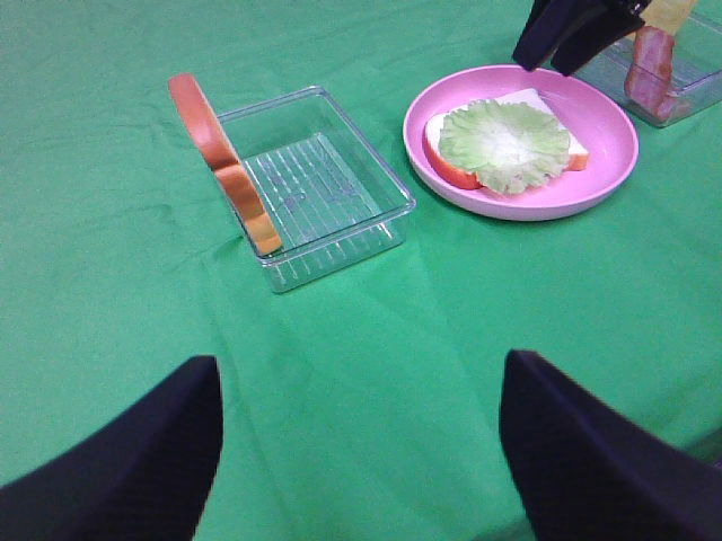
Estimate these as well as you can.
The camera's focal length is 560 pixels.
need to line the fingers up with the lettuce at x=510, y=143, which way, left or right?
right
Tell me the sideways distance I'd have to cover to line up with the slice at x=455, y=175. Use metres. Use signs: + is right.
+0.091
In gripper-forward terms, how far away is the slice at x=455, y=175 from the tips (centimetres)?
38.0
